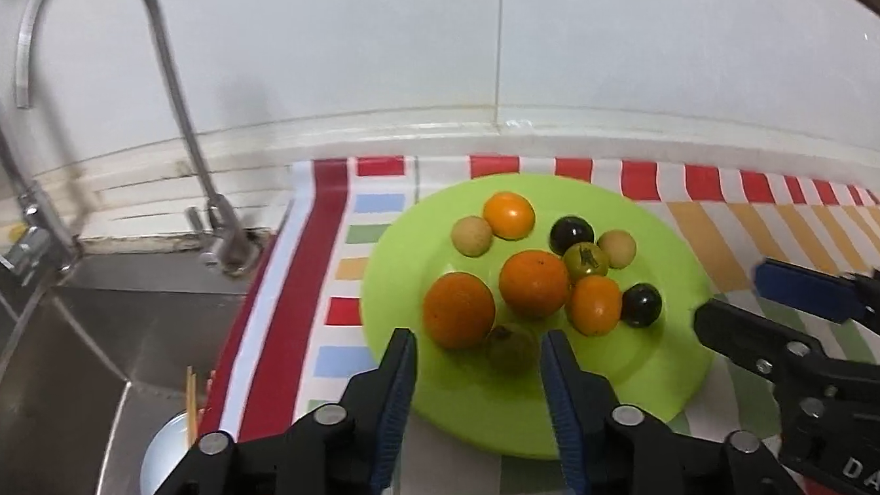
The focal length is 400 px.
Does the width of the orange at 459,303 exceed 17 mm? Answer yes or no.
Yes.

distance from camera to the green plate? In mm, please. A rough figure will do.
200

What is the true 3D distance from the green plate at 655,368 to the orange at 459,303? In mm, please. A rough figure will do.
115

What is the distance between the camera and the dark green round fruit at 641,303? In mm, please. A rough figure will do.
218

